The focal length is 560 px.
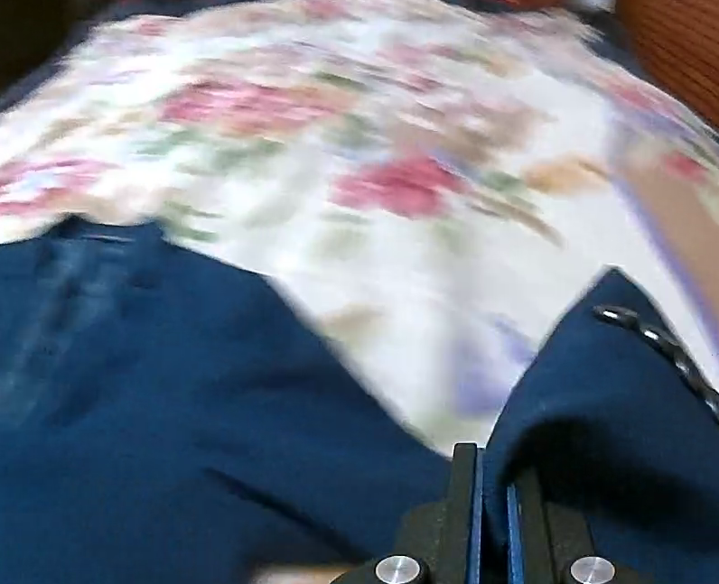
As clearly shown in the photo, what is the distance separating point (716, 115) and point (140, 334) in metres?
0.89

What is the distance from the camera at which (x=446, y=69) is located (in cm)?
87.2

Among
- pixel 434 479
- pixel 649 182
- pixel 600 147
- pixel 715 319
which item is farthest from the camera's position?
pixel 600 147

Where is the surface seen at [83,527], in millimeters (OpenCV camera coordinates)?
(-155, 119, 254)

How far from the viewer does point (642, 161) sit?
49.5 centimetres

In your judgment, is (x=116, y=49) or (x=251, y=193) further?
(x=116, y=49)

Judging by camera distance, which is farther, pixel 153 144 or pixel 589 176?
pixel 153 144

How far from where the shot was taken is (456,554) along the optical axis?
2.88 inches

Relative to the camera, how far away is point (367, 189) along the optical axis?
53.7cm

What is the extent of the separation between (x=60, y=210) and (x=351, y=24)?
33.31 inches

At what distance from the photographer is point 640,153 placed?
0.51m

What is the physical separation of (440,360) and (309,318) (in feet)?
0.33

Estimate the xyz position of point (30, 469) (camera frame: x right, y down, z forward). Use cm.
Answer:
(-21.2, 10.3, 29.3)

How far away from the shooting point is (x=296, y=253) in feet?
1.51

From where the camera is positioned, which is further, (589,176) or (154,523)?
(589,176)

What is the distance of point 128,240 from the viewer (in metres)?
0.48

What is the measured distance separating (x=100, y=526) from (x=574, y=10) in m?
1.61

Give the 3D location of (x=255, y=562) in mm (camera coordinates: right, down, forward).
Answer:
(-54, 123, 236)

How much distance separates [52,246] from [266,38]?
837mm

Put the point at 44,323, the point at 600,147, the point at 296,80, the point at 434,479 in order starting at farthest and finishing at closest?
1. the point at 296,80
2. the point at 600,147
3. the point at 44,323
4. the point at 434,479

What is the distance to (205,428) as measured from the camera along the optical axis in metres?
0.29

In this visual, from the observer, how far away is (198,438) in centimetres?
28.7

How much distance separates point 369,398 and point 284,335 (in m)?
0.08
